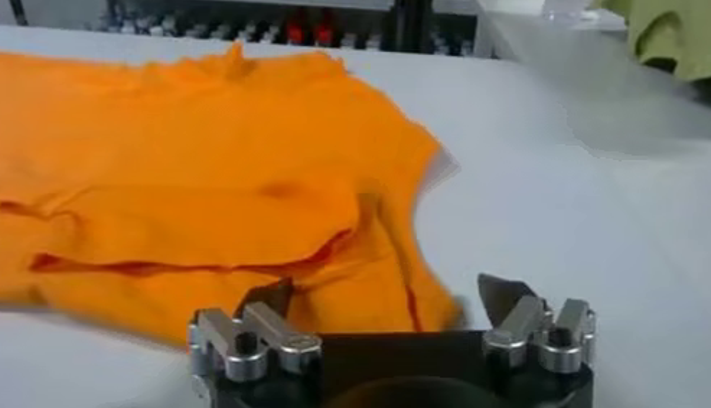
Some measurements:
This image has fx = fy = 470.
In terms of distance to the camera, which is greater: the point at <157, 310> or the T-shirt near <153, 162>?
T-shirt near <153, 162>
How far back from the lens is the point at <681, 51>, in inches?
18.9
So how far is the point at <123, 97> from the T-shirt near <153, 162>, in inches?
4.8
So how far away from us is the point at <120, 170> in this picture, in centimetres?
31.4
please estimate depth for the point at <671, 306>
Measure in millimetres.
235
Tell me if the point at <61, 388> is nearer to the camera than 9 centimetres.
no
